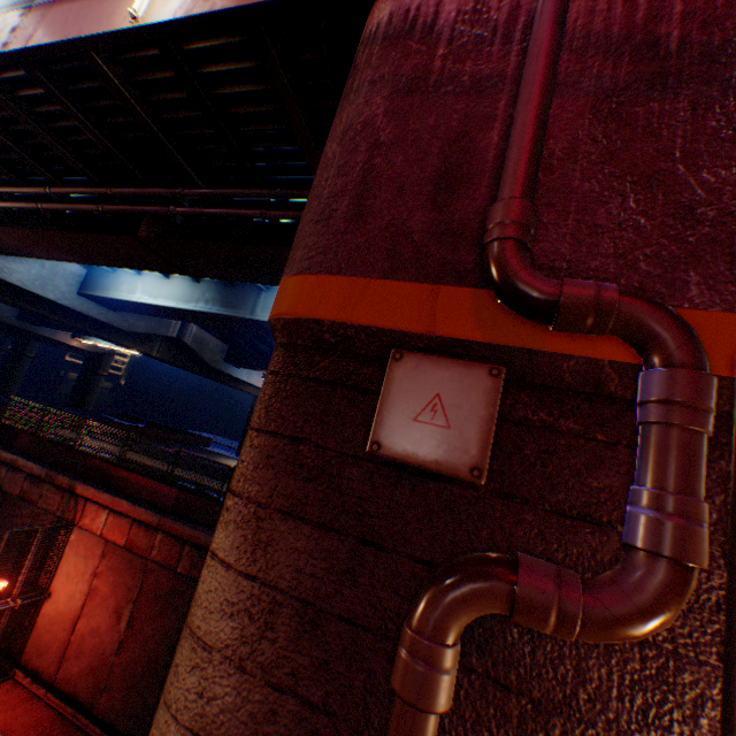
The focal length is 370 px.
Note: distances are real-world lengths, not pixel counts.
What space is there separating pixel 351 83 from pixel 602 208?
2268mm

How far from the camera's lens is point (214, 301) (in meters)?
15.4

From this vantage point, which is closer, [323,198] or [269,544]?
[269,544]

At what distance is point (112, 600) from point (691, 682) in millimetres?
16138

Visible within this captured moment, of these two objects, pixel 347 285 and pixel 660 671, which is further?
pixel 347 285

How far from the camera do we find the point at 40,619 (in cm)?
1295

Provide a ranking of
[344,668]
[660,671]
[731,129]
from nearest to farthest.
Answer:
[660,671] < [344,668] < [731,129]

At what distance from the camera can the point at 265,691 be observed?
1.90m

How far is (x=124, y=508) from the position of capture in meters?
13.0

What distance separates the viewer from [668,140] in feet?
6.73

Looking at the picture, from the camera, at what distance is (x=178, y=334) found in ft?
80.2

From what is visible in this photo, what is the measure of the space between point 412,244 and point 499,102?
1.15 m

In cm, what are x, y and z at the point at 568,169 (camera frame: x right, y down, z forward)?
(119, -117, 217)

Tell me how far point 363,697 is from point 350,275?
228cm

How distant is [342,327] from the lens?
7.61 ft

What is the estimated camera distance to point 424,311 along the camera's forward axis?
2.18 metres

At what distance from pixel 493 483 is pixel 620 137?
2.11 meters

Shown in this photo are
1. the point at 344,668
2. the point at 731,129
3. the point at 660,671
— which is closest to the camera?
the point at 660,671

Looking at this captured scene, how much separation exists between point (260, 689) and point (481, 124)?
141 inches

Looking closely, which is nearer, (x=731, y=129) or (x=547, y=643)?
(x=547, y=643)

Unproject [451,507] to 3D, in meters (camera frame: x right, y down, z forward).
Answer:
(0.43, 0.72, 1.90)

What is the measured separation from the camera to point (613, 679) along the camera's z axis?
1.54 metres

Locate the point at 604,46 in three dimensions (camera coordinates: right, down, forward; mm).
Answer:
(1503, -2044, 2340)
